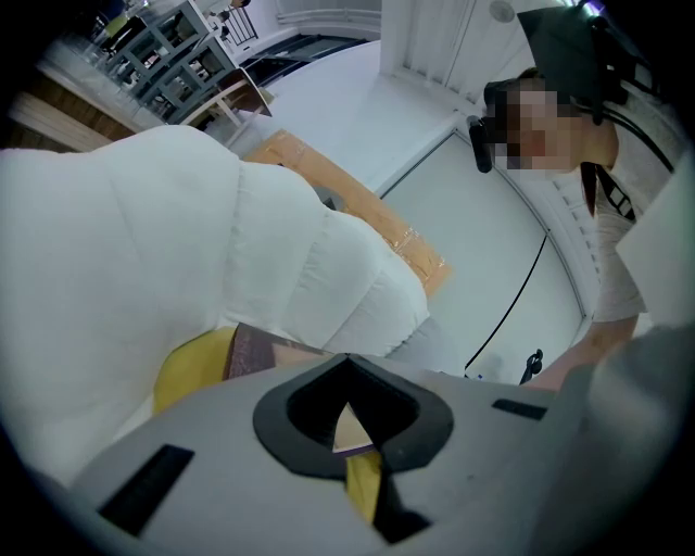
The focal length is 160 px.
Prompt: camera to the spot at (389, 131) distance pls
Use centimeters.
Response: 123.1 cm.

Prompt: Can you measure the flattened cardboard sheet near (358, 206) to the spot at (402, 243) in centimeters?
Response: 41.6 cm.

